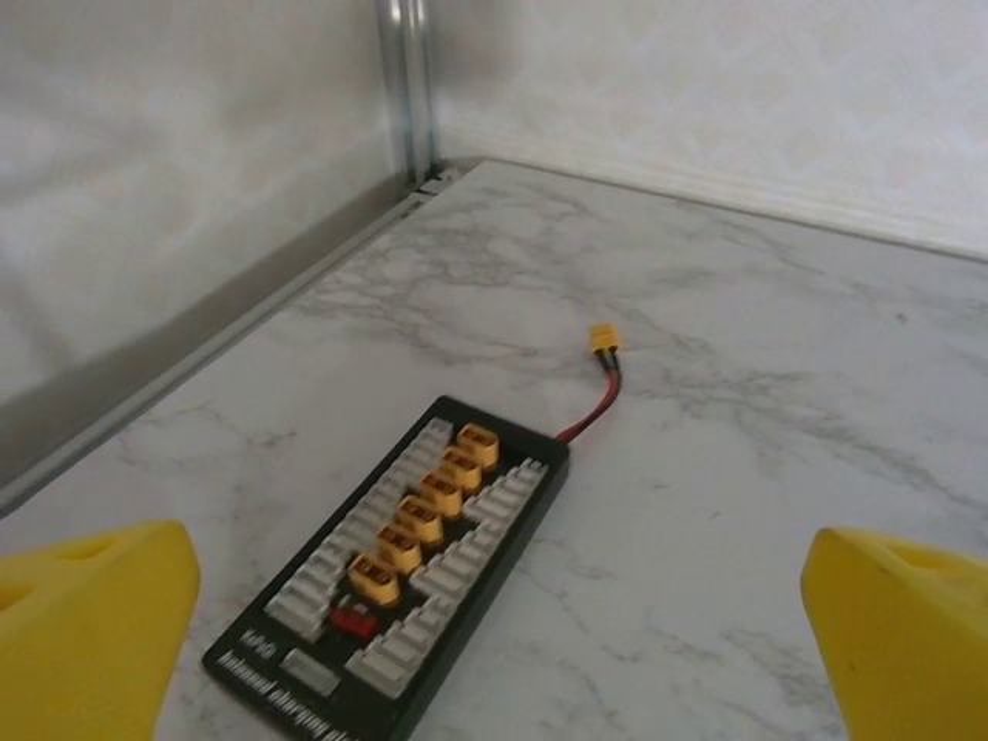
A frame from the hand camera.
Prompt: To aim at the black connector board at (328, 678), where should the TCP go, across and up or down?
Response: 5.3 centimeters left / 10.3 centimeters down

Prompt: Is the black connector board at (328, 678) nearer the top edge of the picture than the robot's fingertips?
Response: no

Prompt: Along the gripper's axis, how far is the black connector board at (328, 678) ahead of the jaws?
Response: 4.6 centimeters

